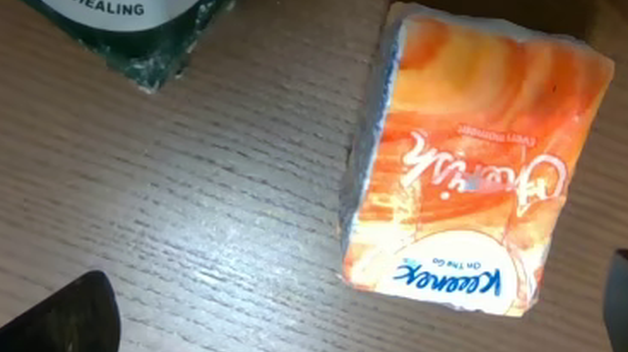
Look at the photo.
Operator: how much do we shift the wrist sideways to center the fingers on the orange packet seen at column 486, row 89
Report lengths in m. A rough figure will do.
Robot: Around 0.03 meters to the right.
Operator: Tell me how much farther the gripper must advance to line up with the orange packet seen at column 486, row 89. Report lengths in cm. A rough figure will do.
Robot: That'd be 5 centimeters.
